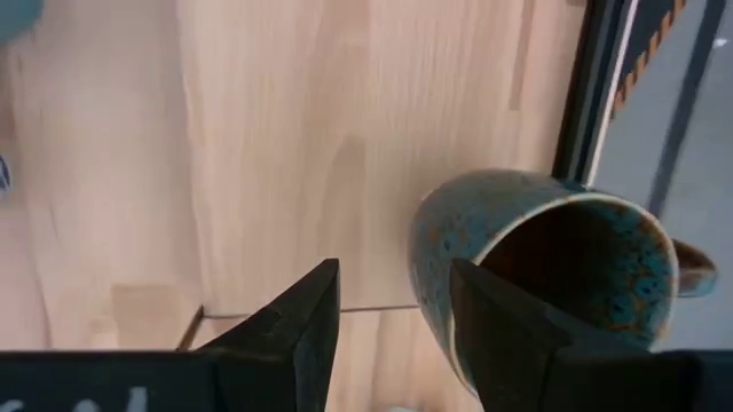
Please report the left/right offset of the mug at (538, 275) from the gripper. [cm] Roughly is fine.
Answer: 9 centimeters to the right
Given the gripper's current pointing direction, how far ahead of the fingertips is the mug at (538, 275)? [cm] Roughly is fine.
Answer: 8 centimeters
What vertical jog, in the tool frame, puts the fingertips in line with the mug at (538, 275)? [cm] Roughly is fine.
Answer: 5 centimeters down
